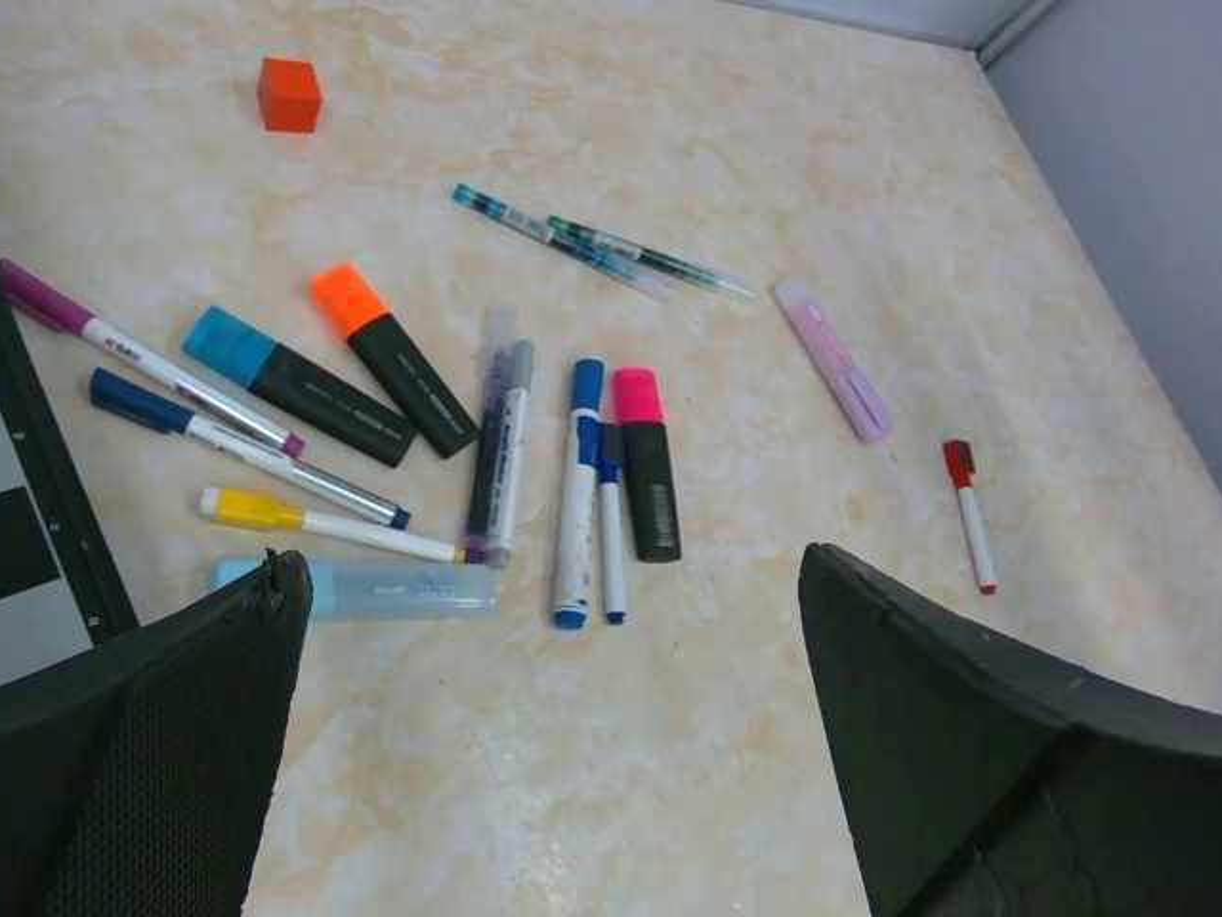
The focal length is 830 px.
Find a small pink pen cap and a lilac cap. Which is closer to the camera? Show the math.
Small pink pen cap: at (863, 405), depth ≈ 51.9 cm
Lilac cap: at (48, 306), depth ≈ 33.4 cm
Comparison: 33.4 < 51.9
Closer: lilac cap
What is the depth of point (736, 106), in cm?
61.5
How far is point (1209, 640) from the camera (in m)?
0.606
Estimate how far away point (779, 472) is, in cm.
48.7
